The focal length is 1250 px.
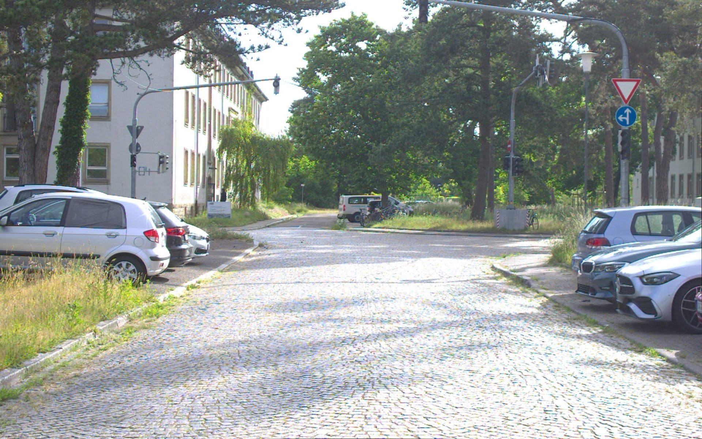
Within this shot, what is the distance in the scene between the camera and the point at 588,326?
1687 cm

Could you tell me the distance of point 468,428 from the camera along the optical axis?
863cm

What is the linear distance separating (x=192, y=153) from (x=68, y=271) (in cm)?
5507

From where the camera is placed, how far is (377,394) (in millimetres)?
9935

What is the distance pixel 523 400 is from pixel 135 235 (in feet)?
36.0

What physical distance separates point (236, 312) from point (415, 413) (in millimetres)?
8259

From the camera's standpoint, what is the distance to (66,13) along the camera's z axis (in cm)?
3575

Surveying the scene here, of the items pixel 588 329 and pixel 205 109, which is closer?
pixel 588 329

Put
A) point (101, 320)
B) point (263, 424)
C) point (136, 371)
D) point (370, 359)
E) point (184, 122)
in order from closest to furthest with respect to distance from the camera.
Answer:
point (263, 424)
point (136, 371)
point (370, 359)
point (101, 320)
point (184, 122)

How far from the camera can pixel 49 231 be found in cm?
1952

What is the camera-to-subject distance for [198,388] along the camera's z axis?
10192 millimetres

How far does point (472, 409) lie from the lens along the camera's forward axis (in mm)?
9320

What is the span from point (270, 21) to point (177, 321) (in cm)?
2202

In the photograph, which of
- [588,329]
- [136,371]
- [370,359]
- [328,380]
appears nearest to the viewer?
[328,380]

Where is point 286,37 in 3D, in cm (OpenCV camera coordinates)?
(-196, -556, 3960)

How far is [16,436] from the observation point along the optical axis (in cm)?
825

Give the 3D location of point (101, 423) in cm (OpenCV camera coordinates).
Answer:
(-170, 143, 864)

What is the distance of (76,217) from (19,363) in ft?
28.9

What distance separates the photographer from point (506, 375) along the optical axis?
36.8ft

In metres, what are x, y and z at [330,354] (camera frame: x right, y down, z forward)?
(-0.18, 1.37, 12.37)

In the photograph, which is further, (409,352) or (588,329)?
(588,329)

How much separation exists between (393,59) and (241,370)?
67.3 m

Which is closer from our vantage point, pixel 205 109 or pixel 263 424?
pixel 263 424
